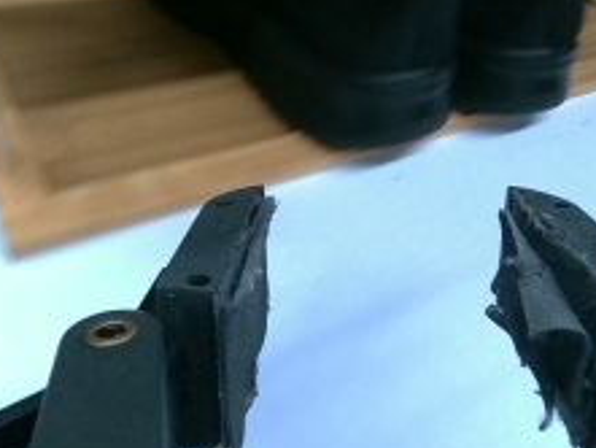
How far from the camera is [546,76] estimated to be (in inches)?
11.36

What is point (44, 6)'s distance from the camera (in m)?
0.327

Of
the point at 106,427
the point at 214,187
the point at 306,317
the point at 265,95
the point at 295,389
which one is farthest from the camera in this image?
the point at 265,95

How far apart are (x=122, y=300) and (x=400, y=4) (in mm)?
158

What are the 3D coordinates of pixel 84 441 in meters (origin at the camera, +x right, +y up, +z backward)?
(-0.020, -0.020, -0.057)

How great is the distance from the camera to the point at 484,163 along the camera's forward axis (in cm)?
29.9

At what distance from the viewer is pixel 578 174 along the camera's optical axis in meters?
0.306

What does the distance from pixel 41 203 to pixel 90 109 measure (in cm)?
6.5

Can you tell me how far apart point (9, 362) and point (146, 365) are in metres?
0.152

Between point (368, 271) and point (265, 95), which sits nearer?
point (368, 271)

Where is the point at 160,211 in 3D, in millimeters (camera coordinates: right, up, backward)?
(-56, 5, -242)

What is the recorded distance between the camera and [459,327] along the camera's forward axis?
228mm

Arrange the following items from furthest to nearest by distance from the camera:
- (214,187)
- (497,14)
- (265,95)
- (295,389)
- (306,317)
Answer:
(265,95)
(497,14)
(214,187)
(306,317)
(295,389)

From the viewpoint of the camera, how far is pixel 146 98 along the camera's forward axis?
0.287 meters

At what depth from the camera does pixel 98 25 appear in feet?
1.056

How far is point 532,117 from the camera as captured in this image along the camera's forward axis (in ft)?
1.104

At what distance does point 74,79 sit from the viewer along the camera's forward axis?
11.34 inches

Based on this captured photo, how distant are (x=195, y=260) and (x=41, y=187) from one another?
17.5 centimetres

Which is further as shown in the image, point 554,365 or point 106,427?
point 554,365

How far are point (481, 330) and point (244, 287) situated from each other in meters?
0.168

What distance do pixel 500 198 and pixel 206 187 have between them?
5.62 inches

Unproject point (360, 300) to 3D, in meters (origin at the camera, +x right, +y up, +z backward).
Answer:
(0.025, -0.030, -0.230)

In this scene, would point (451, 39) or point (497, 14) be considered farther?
point (497, 14)
